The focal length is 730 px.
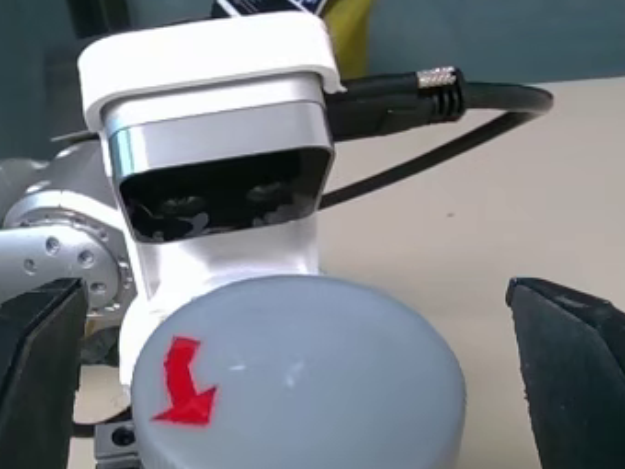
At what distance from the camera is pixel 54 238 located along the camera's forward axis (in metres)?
0.23

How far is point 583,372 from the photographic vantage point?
0.10m

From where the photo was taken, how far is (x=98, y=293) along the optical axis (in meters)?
0.24

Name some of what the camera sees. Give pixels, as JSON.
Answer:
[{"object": "grey cap", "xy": [298, 401]}]

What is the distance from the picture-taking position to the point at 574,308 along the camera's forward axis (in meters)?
0.11

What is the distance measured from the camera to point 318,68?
0.511ft
